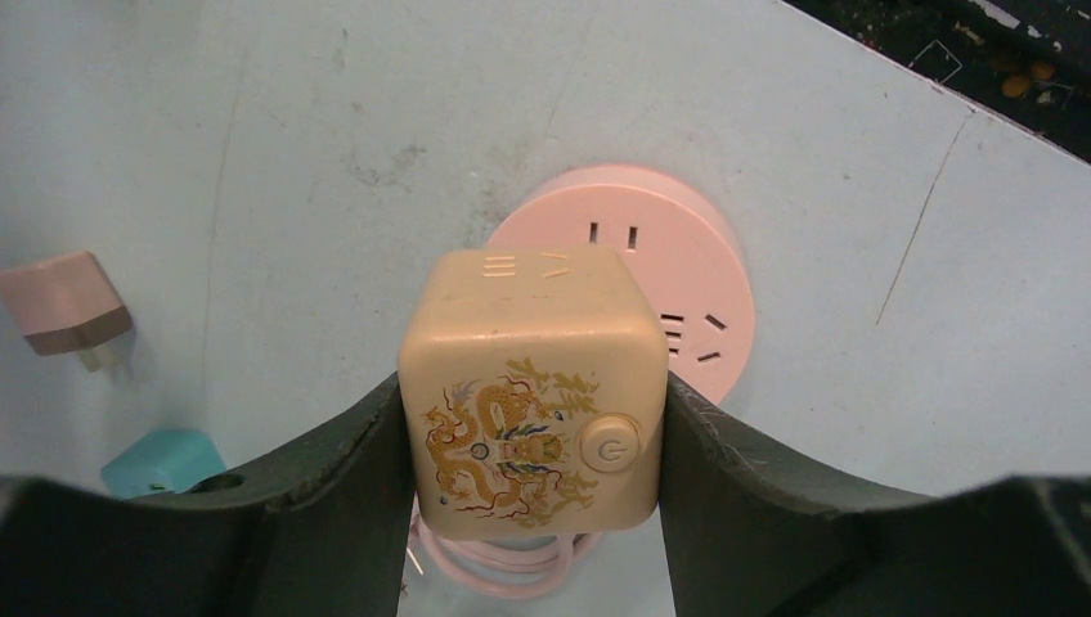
- So how far away from us is the cream cube plug in this picture? Tell me briefly.
- From the viewpoint of this photo, the cream cube plug is 11.0 centimetres away.
- Give the depth of the socket relative to the camera. Tell me briefly.
- The depth of the socket is 17.5 centimetres.
- Can the hand, opened 11 centimetres, get around the cream cube plug?
- Yes.
